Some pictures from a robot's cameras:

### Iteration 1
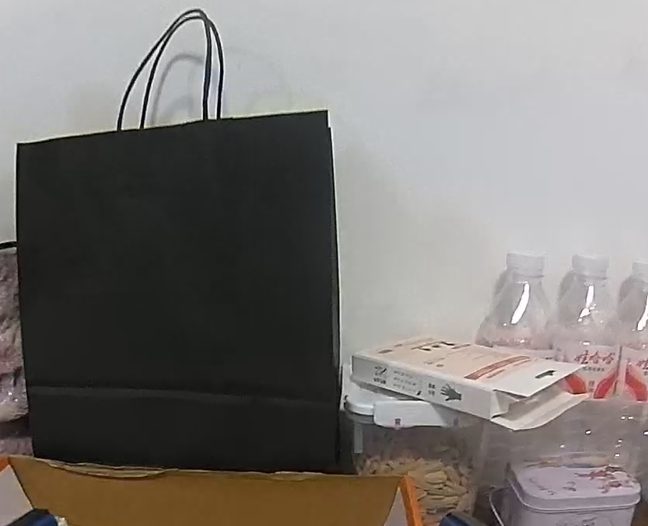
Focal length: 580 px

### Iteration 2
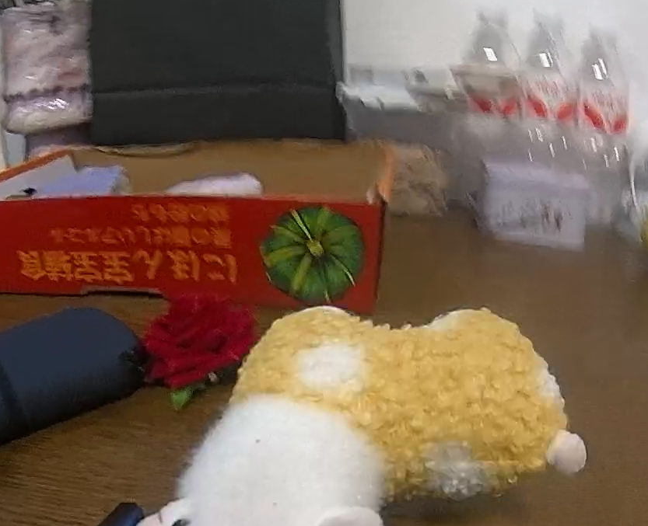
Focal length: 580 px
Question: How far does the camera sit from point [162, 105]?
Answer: 21.8 in

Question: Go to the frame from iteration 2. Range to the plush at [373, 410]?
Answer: 5.5 in

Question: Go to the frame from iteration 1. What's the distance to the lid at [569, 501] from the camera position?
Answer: 14.7 in

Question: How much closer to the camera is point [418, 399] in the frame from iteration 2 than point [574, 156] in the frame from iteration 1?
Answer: 13.6 in

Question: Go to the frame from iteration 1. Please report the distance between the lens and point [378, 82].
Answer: 19.3 in

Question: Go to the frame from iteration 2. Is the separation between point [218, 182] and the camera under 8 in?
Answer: no

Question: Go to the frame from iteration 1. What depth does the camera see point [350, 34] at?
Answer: 19.2 in

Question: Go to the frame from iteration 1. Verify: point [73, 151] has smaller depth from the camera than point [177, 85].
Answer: yes

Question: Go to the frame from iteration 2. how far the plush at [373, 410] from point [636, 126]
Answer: 22.4 in

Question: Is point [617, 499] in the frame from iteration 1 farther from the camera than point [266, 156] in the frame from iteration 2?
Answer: no

